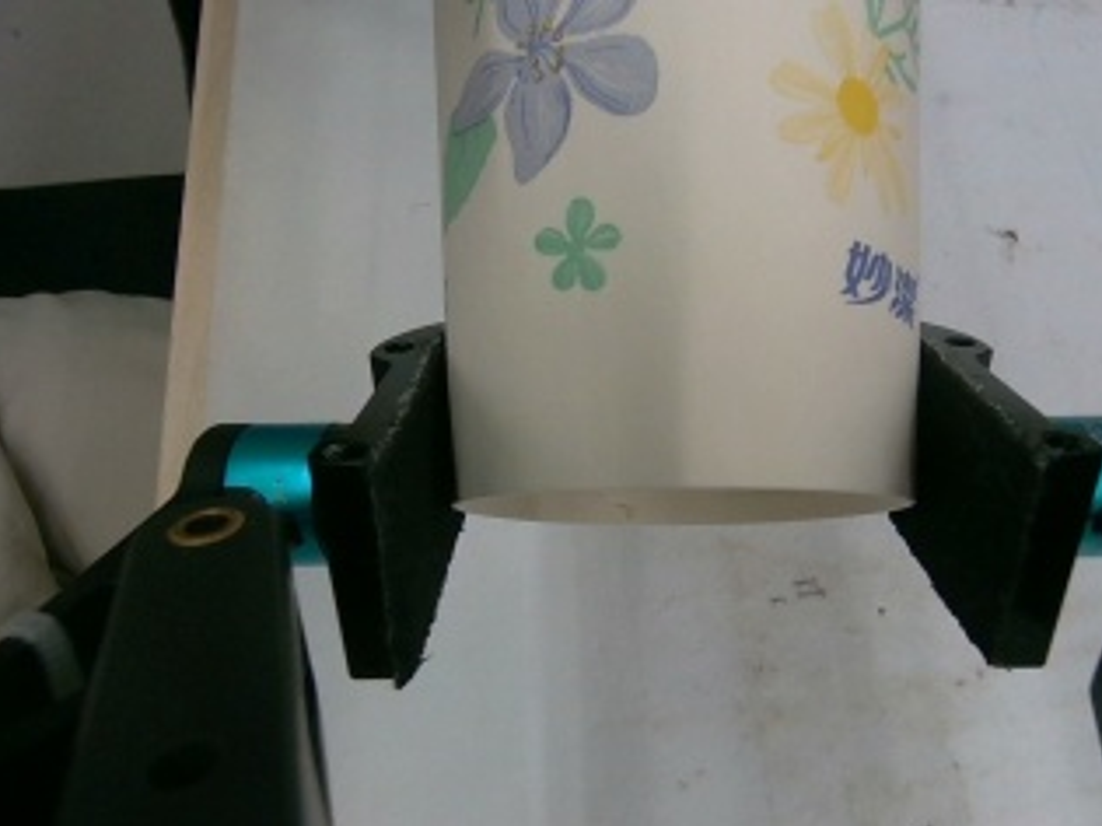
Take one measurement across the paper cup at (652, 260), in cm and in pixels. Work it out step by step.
True size ~ 4.7 cm
Edge pixels: (446, 260), (918, 260)
Size in pixels = 918 - 446 = 472 px
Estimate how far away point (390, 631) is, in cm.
7.4
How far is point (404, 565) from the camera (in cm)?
7.5
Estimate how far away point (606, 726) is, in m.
0.193
